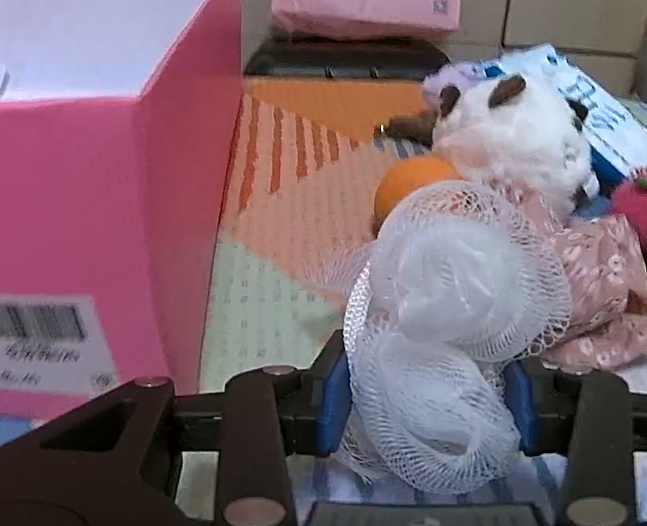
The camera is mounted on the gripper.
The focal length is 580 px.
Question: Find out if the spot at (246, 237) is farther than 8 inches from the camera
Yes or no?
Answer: yes

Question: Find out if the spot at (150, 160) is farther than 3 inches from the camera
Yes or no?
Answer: yes

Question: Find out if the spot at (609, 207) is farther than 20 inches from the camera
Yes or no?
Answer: no

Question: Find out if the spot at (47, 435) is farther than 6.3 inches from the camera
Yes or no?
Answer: no

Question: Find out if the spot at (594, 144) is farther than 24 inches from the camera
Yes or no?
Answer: no

